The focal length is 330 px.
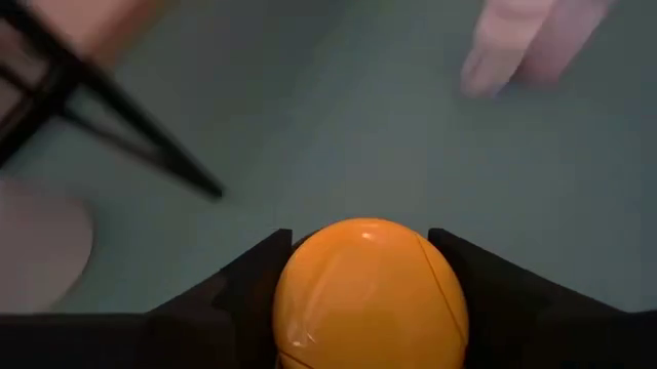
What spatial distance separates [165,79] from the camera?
0.328m

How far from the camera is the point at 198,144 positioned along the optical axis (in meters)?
0.295

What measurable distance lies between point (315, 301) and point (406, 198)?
19.2 centimetres

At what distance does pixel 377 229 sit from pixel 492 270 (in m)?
0.028

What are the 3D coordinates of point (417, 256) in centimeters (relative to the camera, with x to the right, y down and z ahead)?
(2.0, 1.6, 7.9)

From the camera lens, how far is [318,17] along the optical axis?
0.336 metres

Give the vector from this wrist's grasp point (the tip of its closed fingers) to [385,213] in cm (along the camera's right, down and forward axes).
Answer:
(3.1, 0.1, 14.2)

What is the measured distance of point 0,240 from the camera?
0.196 meters

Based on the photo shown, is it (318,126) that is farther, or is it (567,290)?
(318,126)

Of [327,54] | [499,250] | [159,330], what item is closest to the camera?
[159,330]

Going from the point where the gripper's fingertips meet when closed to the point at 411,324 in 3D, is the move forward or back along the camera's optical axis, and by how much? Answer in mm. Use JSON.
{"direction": "back", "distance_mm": 39}

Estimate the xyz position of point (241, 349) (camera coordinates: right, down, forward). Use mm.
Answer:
(-18, 32, 64)

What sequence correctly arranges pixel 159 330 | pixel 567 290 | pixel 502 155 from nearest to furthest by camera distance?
pixel 159 330, pixel 567 290, pixel 502 155

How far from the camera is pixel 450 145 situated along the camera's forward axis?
26.7cm

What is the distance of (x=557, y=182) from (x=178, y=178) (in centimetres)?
30.3

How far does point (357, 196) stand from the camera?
0.851 ft

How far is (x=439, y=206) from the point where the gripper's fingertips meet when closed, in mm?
157

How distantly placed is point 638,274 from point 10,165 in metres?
0.517

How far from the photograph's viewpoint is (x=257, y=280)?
72 mm

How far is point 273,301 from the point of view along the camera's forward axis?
0.083m

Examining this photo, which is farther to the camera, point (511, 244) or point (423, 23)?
point (423, 23)

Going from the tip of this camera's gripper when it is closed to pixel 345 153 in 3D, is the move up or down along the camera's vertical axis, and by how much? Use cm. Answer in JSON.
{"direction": "up", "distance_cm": 4.8}

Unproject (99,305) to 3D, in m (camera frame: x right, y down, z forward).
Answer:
(-0.175, 0.089, 0.248)

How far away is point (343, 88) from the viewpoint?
0.985 feet

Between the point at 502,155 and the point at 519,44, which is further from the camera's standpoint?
the point at 502,155

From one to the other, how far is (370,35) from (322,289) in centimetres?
30.2

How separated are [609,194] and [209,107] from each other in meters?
0.333
